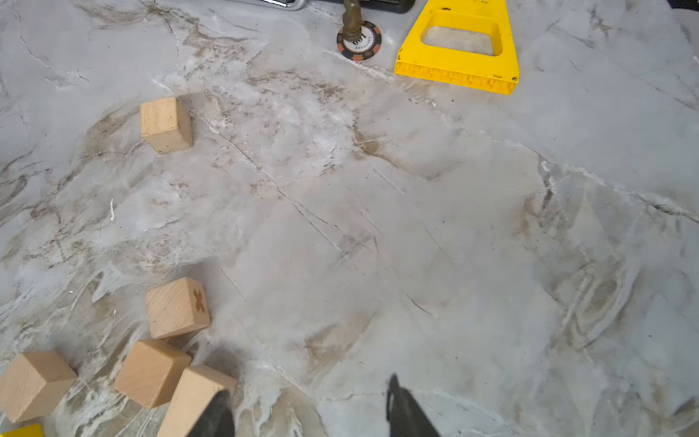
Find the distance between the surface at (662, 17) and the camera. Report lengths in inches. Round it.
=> 13 inches
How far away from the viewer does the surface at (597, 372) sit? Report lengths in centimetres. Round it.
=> 25 centimetres
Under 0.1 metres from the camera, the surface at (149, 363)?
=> Nope
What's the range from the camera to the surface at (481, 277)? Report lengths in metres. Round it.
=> 0.26 metres
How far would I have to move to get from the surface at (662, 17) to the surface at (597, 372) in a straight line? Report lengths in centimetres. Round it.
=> 28 centimetres
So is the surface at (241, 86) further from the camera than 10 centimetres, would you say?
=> Yep
